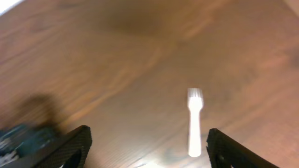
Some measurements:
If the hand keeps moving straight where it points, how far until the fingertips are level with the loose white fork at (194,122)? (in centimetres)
About 22 centimetres.
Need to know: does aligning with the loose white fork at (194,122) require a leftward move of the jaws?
Nope.
